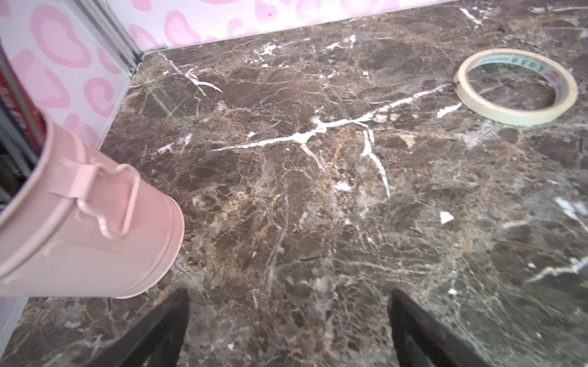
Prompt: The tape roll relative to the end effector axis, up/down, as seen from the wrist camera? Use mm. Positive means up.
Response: 55

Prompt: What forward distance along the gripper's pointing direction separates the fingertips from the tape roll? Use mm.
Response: 129

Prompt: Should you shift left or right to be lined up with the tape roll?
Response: right

